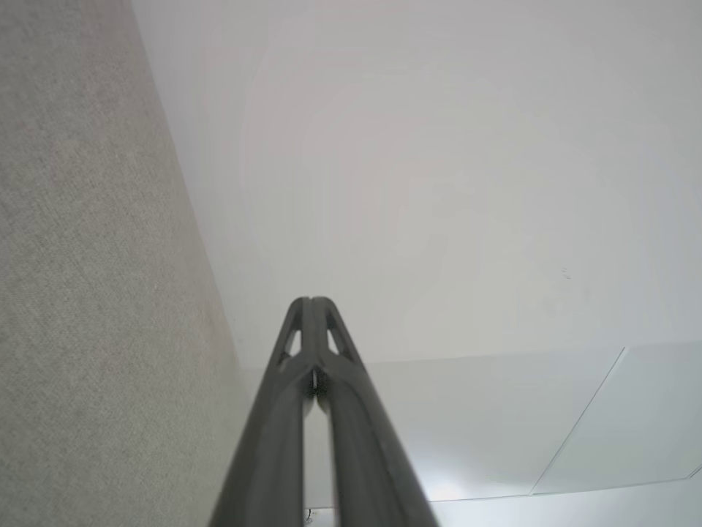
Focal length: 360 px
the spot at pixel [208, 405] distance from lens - 379 millimeters
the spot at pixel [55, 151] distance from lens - 172 millimeters
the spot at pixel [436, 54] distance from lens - 456 millimeters
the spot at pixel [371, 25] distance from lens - 439 millimeters
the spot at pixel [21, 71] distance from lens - 151 millimeters
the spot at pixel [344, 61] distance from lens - 459 millimeters
